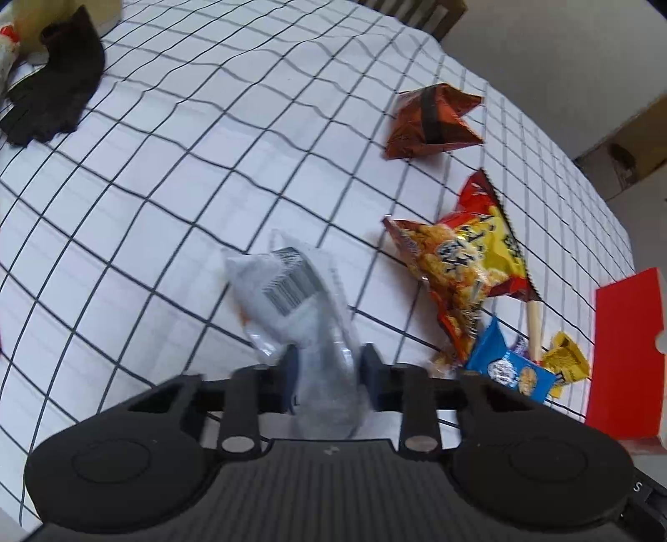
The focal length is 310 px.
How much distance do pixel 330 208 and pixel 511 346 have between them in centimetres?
18.9

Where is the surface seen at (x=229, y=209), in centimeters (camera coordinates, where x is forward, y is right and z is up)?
(18.9, -6.4, 4.4)

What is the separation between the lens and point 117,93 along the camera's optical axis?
0.185 m

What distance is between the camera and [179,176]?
0.605 feet

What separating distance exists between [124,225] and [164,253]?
0.119ft

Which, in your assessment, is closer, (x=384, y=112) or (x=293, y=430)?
(x=293, y=430)

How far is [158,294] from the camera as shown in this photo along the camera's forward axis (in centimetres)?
16.2

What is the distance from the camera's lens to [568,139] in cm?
89.6

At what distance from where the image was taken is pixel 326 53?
266mm

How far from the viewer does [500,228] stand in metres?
0.177

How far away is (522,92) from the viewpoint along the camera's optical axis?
833 mm

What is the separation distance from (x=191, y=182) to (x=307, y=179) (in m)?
0.082

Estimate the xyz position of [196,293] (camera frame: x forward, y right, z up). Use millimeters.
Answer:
(169, -77, -9)

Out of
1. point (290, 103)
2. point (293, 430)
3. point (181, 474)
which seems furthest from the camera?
point (290, 103)

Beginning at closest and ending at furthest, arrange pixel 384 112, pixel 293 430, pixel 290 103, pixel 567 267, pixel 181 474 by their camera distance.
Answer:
pixel 181 474 → pixel 293 430 → pixel 290 103 → pixel 384 112 → pixel 567 267

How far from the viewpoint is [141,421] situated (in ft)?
0.194

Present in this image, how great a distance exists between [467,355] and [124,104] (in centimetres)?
31.9

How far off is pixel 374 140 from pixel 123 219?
8.10 inches

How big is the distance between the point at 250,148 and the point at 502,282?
0.634ft

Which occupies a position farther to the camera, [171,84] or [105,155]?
[171,84]

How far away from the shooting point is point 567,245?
12.43 inches

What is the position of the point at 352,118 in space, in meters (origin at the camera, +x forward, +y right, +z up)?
(0.249, 0.020, 0.140)

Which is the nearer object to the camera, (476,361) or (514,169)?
(476,361)
